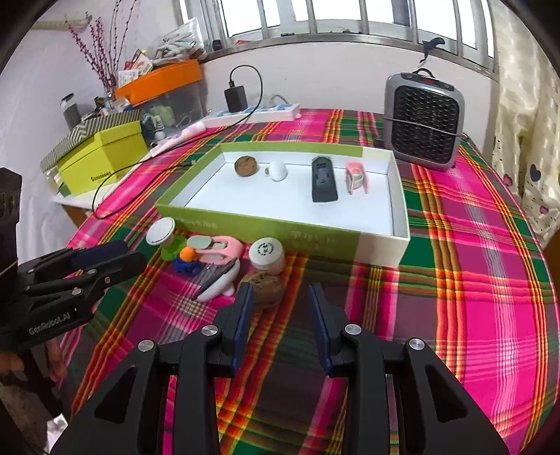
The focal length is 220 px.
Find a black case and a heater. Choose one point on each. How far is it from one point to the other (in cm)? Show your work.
Black case: at (323, 179), depth: about 21.4 cm
Heater: at (423, 119), depth: about 19.9 cm
Difference across the image: about 16.4 cm
Depth difference = 21.4 - 19.9 = 1.5 cm
Total distance = sqrt(difference across the image^2 + depth difference^2) = sqrt(16.4^2 + 1.5^2) = 16.5 cm
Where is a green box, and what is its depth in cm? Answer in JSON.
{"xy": [399, 229], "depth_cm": 16.0}
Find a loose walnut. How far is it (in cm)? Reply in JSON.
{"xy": [262, 285], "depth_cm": 13.6}
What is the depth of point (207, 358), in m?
0.065
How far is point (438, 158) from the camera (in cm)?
21.9
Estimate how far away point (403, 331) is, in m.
0.119
